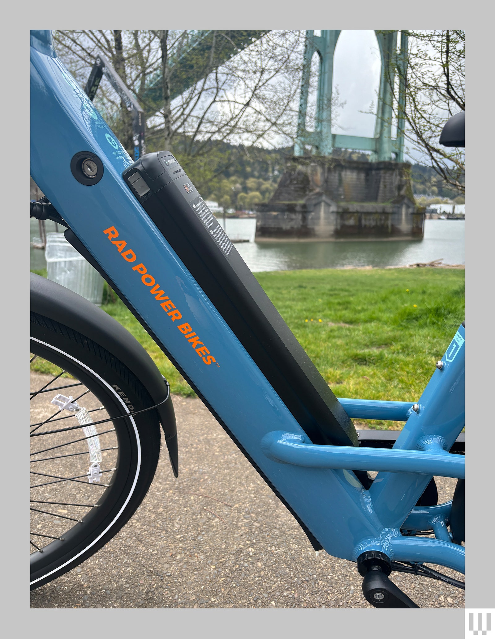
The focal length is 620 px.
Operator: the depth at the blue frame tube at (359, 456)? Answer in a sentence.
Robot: From the viewpoint of this photo, the blue frame tube at (359, 456) is 0.743m away.
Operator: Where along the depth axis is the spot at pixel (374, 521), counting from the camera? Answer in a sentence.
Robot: From the viewpoint of this photo, the spot at pixel (374, 521) is 0.800m away.
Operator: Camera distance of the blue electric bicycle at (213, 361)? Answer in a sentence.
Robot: The camera's distance to the blue electric bicycle at (213, 361) comes out to 0.748m.
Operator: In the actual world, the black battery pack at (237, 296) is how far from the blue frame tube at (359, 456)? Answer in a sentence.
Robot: Going straight from the black battery pack at (237, 296) to the blue frame tube at (359, 456) covers 0.241m.
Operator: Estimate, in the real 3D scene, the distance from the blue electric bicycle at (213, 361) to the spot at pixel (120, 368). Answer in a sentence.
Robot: The direct distance between the blue electric bicycle at (213, 361) and the spot at pixel (120, 368) works out to 0.120m.
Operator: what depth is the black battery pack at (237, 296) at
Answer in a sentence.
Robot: Measured from the camera, the black battery pack at (237, 296) is 0.737m away.
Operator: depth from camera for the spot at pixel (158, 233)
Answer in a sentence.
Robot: Seen from the camera, the spot at pixel (158, 233) lies at a depth of 0.711m.
